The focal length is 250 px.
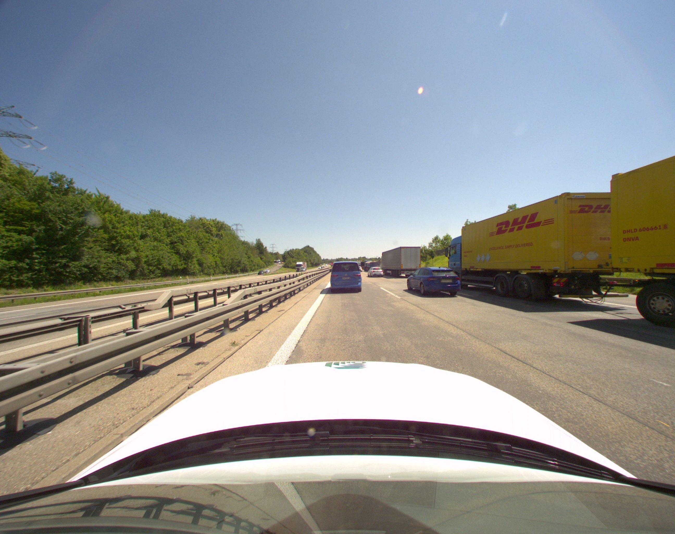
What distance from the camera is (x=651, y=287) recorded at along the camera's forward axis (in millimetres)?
6304

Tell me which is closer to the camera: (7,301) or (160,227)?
(7,301)

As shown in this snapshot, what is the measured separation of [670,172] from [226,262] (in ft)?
261

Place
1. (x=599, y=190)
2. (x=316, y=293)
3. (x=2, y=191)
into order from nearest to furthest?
(x=599, y=190) < (x=316, y=293) < (x=2, y=191)

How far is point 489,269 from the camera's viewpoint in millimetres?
15132

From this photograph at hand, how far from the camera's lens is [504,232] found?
39.1 ft

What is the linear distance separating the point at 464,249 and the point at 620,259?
8.86 meters

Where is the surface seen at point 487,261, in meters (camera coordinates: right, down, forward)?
(7.68, -0.19, 13.32)

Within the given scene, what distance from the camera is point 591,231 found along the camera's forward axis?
865 cm

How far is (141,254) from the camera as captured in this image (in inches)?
1360

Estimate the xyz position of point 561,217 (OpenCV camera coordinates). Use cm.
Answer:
(767, -165, 883)

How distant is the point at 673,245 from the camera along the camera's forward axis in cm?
586

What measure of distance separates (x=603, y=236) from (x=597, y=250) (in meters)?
0.52

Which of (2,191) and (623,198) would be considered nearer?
(623,198)

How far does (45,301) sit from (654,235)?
33.7 m

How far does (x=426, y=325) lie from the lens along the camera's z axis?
6.35m

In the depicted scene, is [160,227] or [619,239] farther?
[160,227]

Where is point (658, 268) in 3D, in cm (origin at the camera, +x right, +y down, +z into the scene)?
(778, 8, 621)

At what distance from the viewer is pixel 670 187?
590 centimetres

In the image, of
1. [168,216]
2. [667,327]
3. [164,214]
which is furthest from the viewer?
[164,214]

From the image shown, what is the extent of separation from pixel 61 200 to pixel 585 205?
39.8 meters

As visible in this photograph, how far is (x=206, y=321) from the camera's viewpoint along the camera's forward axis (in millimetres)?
4726

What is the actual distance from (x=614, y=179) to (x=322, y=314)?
922 cm
